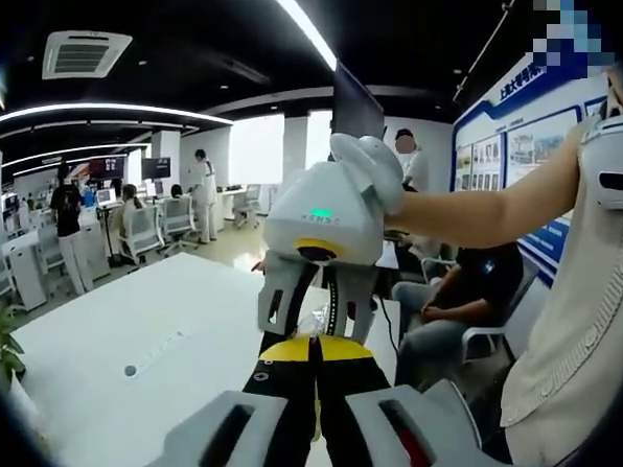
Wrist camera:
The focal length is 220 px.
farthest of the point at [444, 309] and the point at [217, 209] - The point at [217, 209].
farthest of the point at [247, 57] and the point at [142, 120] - The point at [142, 120].
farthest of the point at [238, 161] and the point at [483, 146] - The point at [238, 161].
